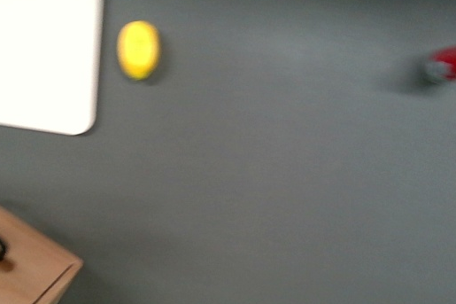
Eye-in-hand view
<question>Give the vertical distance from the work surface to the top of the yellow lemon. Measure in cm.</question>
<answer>~4.2 cm</answer>
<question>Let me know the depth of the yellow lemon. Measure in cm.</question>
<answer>~51.8 cm</answer>
